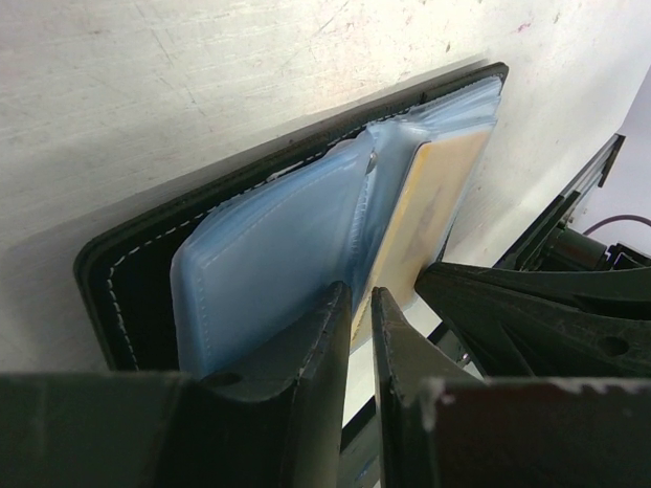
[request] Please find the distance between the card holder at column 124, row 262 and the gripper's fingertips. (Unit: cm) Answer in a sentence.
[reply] Measured from the fingertips, the card holder at column 124, row 262 is 8.2 centimeters away.
